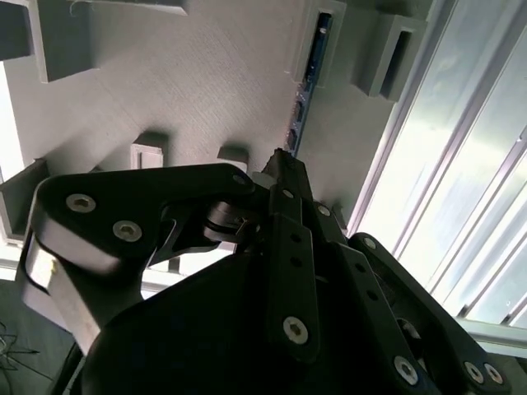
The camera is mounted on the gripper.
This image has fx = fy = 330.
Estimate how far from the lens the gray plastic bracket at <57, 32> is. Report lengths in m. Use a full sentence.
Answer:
Seen from the camera, the gray plastic bracket at <57, 32> lies at a depth of 0.135m.
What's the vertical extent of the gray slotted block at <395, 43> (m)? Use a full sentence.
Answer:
The gray slotted block at <395, 43> stands 0.027m high.
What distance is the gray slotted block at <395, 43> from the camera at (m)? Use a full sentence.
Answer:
From the viewpoint of this photo, the gray slotted block at <395, 43> is 0.140m away.
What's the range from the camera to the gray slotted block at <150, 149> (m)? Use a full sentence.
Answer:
The estimated depth of the gray slotted block at <150, 149> from the camera is 0.179m.
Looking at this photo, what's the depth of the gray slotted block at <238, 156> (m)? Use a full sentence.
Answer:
From where the picture was taken, the gray slotted block at <238, 156> is about 0.186m away.
